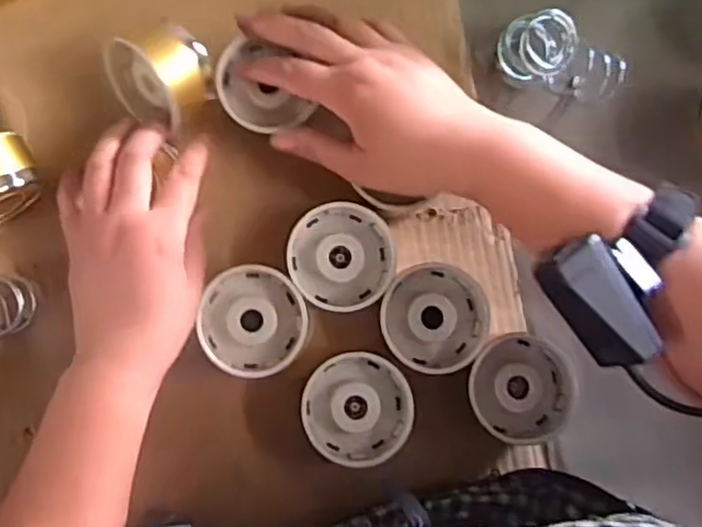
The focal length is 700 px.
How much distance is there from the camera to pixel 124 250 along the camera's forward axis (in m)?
0.377

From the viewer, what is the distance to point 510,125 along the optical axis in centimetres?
40.2

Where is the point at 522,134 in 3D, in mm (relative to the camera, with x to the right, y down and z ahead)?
(94, -72, 399)

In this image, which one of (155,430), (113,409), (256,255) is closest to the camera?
(113,409)

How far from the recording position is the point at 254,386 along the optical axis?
0.442m

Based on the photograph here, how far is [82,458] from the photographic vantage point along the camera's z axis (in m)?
0.370

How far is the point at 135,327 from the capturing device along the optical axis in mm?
380

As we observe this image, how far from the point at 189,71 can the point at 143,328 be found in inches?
6.03

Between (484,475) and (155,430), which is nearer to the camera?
(155,430)

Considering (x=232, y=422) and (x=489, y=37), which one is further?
(x=489, y=37)

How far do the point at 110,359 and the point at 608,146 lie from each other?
36.0 cm

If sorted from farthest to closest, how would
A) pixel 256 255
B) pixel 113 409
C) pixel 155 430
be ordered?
pixel 256 255 → pixel 155 430 → pixel 113 409

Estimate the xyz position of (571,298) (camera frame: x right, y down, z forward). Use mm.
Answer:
(109, 17, 366)

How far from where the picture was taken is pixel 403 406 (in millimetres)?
449

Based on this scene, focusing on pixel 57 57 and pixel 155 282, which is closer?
pixel 155 282

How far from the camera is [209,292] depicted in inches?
17.21

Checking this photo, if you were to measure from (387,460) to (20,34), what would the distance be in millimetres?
373

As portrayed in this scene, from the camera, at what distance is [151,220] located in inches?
15.00

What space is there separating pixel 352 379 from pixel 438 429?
0.216ft

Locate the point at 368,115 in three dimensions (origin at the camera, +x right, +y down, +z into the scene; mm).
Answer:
(10, -86, 407)

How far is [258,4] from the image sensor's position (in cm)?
47.9

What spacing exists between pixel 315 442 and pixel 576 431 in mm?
174

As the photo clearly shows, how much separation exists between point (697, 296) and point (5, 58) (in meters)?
0.442
